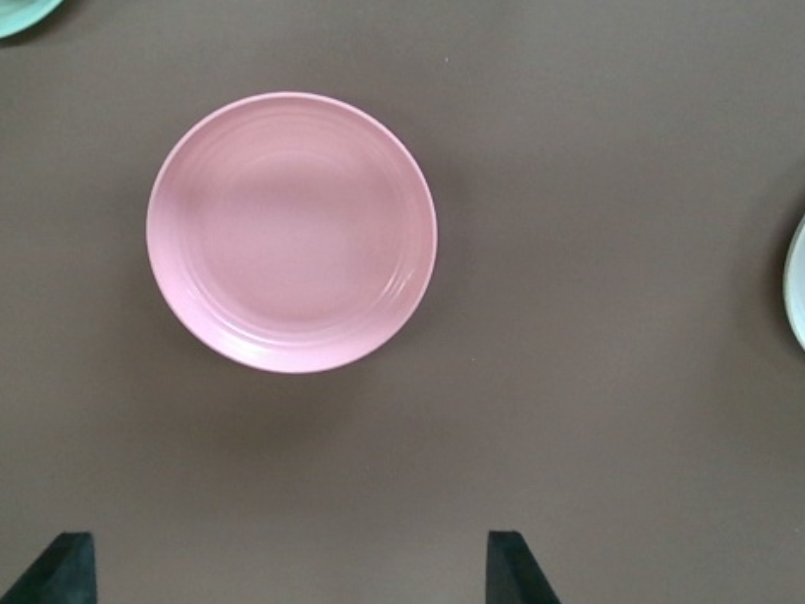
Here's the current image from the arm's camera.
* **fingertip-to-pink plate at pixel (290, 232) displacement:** 2 centimetres left, 8 centimetres up and 32 centimetres forward
